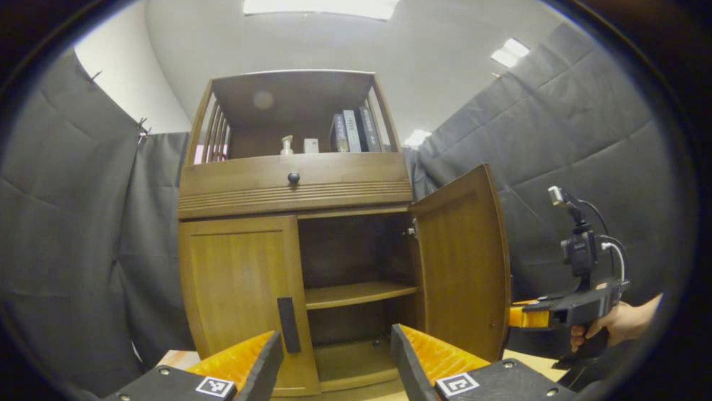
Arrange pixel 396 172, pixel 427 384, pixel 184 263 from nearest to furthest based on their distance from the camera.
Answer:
pixel 427 384 < pixel 184 263 < pixel 396 172

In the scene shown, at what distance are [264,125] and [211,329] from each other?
355 millimetres

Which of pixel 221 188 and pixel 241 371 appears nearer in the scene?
pixel 241 371

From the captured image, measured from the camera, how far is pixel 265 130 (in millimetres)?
361

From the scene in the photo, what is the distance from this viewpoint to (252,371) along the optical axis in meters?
0.07

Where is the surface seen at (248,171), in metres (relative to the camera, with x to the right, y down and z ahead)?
(-0.092, -0.030, 0.181)

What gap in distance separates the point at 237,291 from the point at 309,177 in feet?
0.41

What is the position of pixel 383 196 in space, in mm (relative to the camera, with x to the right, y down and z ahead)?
(24, -5, 204)

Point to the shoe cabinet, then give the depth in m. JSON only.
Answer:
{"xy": [295, 180], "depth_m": 0.184}

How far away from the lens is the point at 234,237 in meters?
0.16

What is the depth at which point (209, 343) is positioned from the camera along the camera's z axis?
0.13 meters

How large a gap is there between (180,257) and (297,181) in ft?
0.41

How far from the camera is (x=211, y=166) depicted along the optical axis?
173mm

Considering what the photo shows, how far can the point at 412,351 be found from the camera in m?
0.10

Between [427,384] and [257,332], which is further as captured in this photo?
[257,332]

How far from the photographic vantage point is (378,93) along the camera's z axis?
288 mm

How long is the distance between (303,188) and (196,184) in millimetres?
97

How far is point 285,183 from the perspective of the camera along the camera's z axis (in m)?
0.18
